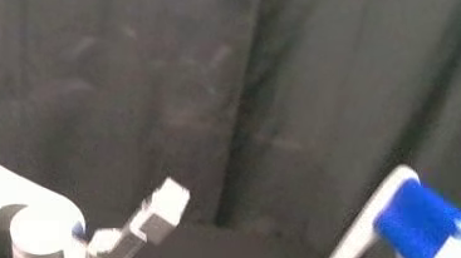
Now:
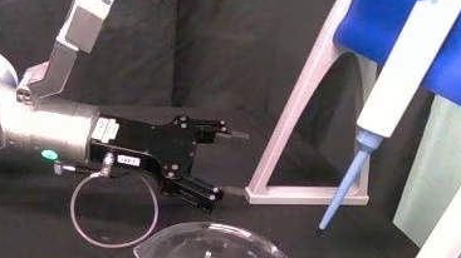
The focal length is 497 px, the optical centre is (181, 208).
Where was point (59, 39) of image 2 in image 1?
[133, 227]
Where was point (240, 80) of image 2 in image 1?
[282, 211]
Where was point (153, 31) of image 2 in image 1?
[207, 162]
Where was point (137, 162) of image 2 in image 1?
out of view
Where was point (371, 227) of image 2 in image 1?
out of view
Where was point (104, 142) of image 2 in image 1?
out of view
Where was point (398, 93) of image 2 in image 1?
out of view
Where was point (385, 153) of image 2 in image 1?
out of view
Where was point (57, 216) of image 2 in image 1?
out of view
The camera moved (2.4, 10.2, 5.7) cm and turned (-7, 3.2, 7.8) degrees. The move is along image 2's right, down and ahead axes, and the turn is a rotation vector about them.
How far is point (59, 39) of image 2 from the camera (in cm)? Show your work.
In image 1: (133, 227)
Lens distortion: small
Corrected for the turn = (133, 227) rotated by (7, -3.2, -7.8) degrees = (104, 175)
Shift in y = 175 − 39 = 136 px
Pixels from centre = 175 − 208 = -33 px
Depth = (focal length × move down − pixels from centre × move ahead) / shift = (497 × 10.2 − (-33) × 5.7) / 136 = (5069.4 − (-188.1)) / 136 = 5257.5 / 136 = 38.7 cm
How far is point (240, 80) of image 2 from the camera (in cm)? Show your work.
In image 1: (282, 211)
Lens distortion: small
Corrected for the turn = (282, 211) rotated by (7, -3.2, -7.8) degrees = (250, 139)
Shift in y = 139 − 80 = 59 px
Pixels from centre = 139 − 208 = -69 px
Depth = (focal length × move down − pixels from centre × move ahead) / shift = (497 × 10.2 − (-69) × 5.7) / 59 = (5069.4 − (-393.3)) / 59 = 5462.7 / 59 = 92.6 cm
